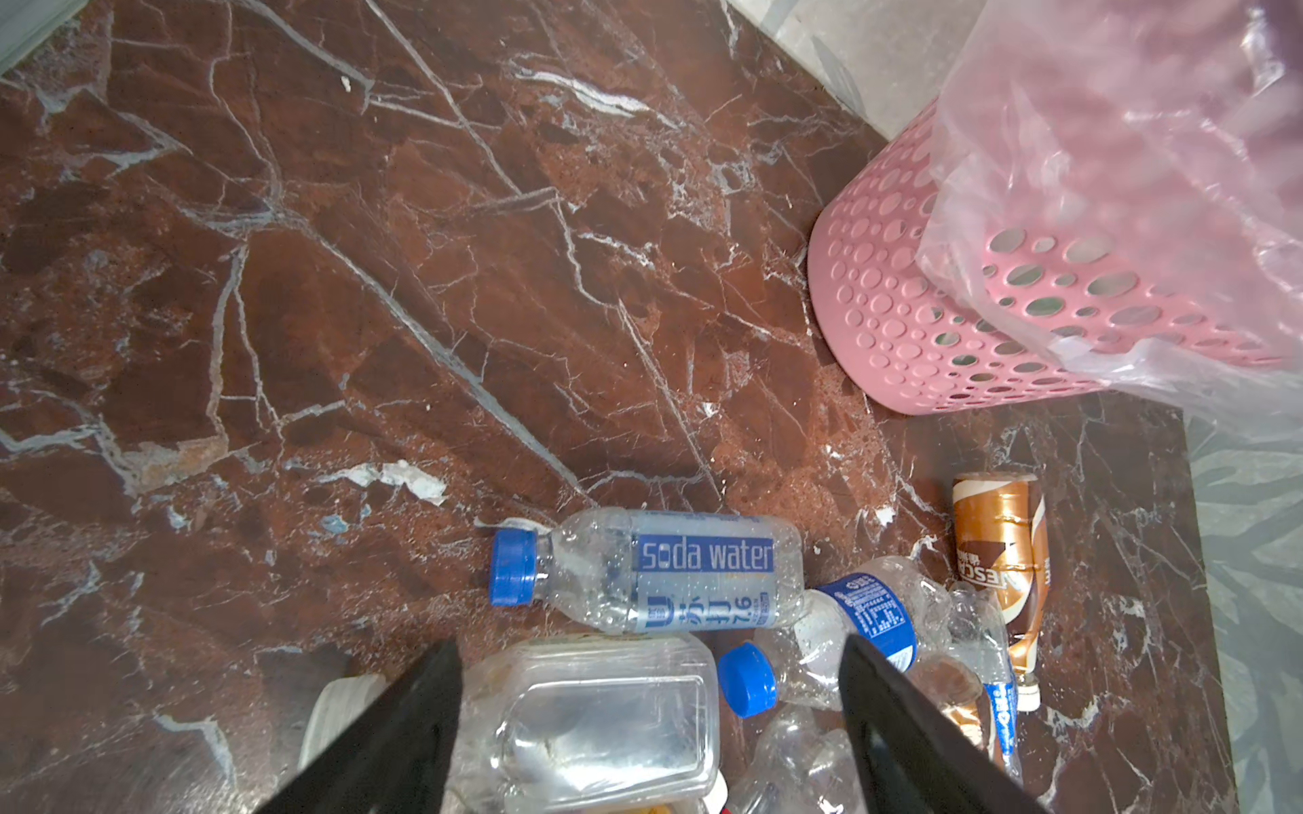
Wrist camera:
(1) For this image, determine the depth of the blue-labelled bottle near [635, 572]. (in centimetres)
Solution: 21.3 centimetres.
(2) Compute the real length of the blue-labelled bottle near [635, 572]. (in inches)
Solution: 6.2 inches.
